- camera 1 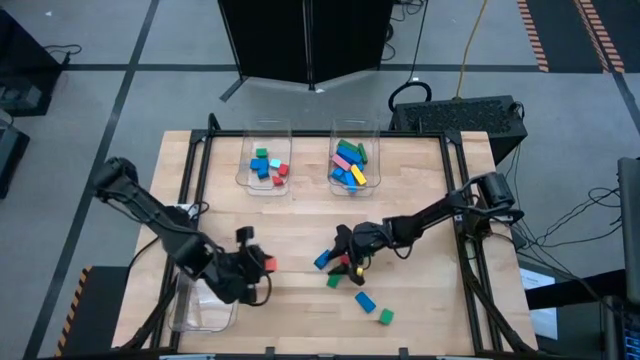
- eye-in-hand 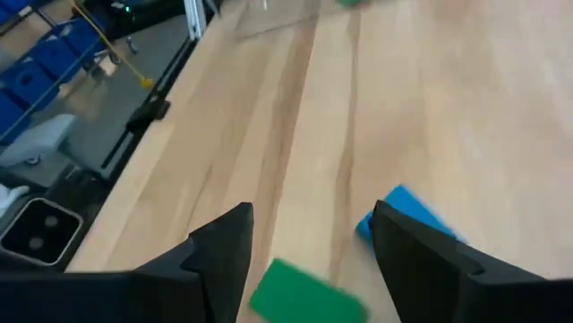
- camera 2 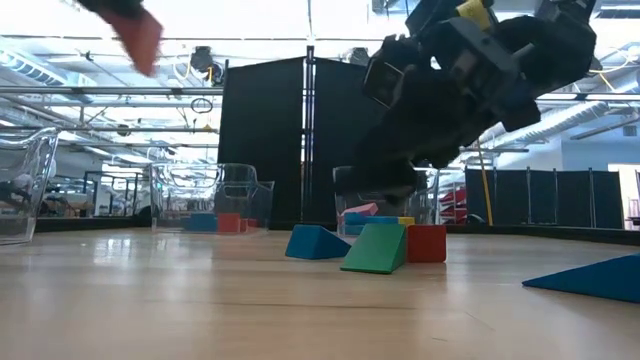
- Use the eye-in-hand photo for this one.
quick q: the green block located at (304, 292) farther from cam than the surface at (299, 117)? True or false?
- False
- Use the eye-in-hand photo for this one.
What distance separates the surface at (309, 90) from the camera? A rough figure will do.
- 0.25 m
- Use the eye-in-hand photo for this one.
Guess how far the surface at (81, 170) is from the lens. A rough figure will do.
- 0.26 m
